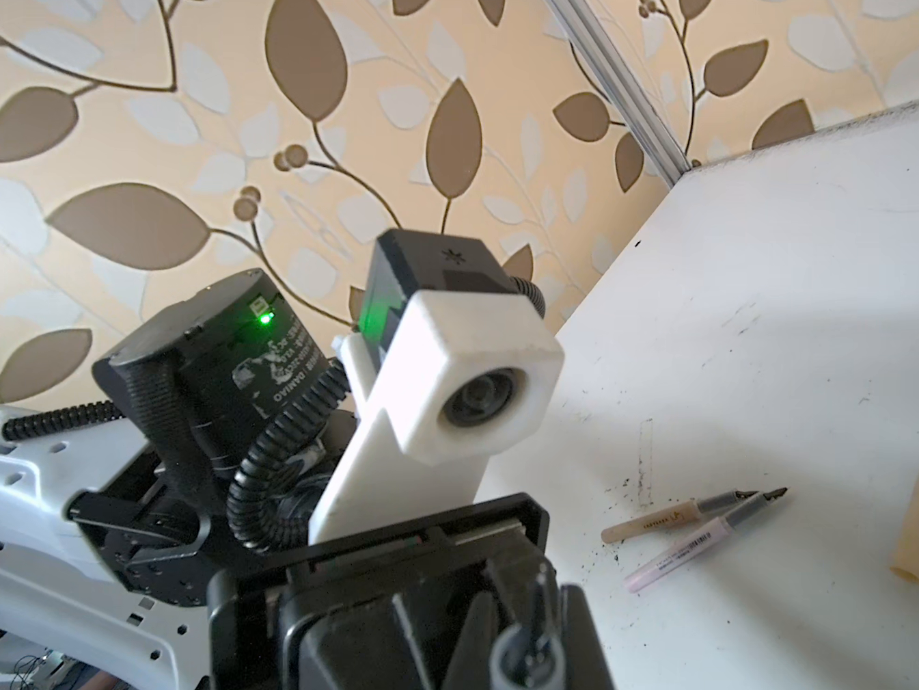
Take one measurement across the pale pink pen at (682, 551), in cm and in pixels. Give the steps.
Physical size: about 10.9 cm
Edges: (627, 589), (766, 496)
Size in pixels = sqrt((766 - 627)^2 + (589 - 496)^2) = 167 px
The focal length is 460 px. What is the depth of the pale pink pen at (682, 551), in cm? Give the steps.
Distance from the camera = focal length * physical size / size in pixels = 460 * 10.9 / 167 = 30.0 cm
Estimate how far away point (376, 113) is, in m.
0.626
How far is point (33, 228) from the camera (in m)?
0.518
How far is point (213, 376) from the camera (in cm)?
15.2
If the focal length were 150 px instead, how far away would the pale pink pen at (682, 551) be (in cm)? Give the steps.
Distance from the camera = focal length * physical size / size in pixels = 150 * 10.9 / 167 = 9.8 cm
